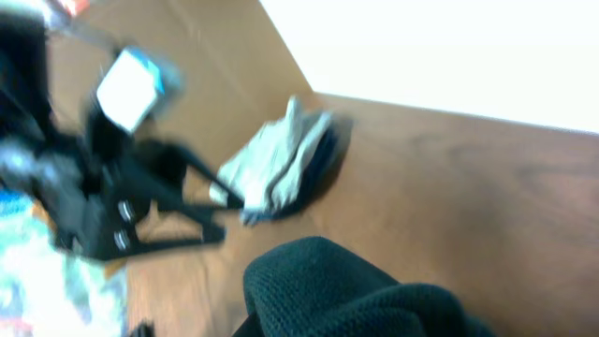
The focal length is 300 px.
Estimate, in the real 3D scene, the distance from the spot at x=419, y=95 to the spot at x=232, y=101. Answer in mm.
Around 557 millimetres.

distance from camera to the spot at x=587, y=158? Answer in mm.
Around 396 millimetres.

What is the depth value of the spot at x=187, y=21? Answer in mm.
Around 825 millimetres.

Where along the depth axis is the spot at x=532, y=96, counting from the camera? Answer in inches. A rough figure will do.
Around 18 inches.

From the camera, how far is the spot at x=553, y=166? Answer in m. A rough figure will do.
Around 0.41 metres.

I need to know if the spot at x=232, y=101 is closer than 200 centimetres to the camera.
Yes.

